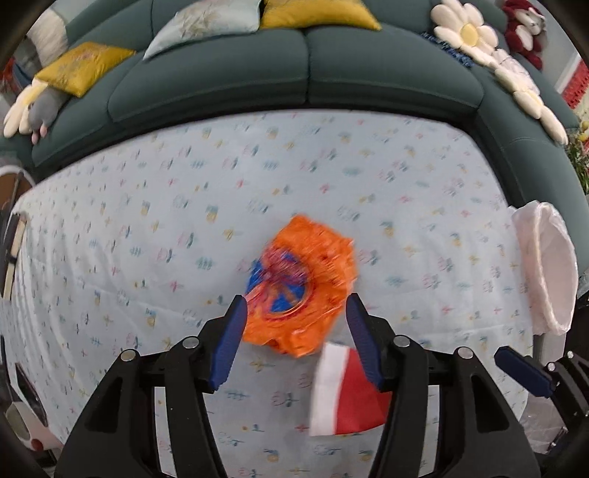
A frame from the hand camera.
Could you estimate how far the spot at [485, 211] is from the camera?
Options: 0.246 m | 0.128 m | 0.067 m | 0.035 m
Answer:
0.246 m
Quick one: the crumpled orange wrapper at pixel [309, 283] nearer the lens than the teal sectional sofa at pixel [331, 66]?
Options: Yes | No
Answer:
Yes
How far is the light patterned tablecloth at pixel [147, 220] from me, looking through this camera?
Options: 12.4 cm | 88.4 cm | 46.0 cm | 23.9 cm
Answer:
23.9 cm
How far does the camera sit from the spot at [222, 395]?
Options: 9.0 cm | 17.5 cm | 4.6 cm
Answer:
17.5 cm
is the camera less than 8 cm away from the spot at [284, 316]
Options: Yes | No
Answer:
No
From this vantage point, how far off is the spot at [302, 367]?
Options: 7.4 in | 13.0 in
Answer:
7.4 in
